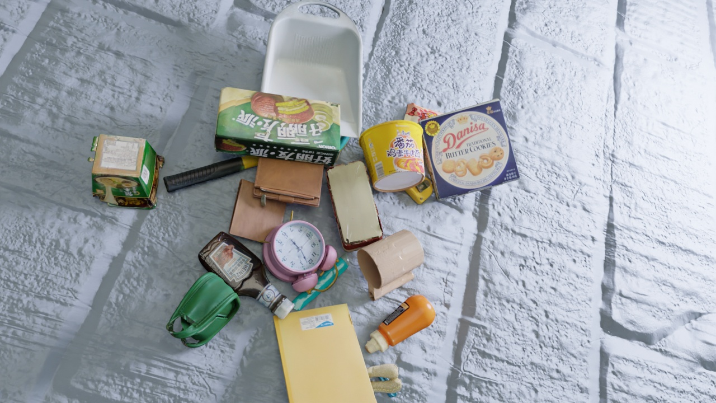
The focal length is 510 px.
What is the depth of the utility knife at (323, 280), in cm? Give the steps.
Edge pixels: (295, 310), (347, 259)
Actual span across the line of sight ≈ 14.2 cm
Apparent span = √((347 − 295)² + (310 − 259)²) = 73 px
Depth = focal length × actual span / apparent span = 510 × 14.2 / 73 = 99.2 cm
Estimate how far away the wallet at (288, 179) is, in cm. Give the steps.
Edge pixels: (255, 177), (321, 186)
Actual span across the line of sight ≈ 13.1 cm
Apparent span = √((321 − 255)² + (186 − 177)²) = 67 px
Depth = focal length × actual span / apparent span = 510 × 13.1 / 67 = 99.7 cm
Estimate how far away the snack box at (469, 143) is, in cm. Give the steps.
Edge pixels: (425, 162), (509, 138)
Actual span across the line of sight ≈ 19.0 cm
Apparent span = √((509 − 425)² + (162 − 138)²) = 87 px
Depth = focal length × actual span / apparent span = 510 × 19.0 / 87 = 111.4 cm
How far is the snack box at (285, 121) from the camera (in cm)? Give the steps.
Edge pixels: (216, 120), (340, 136)
Actual span across the line of sight ≈ 24.6 cm
Apparent span = √((340 − 216)² + (136 − 120)²) = 125 px
Depth = focal length × actual span / apparent span = 510 × 24.6 / 125 = 100.4 cm
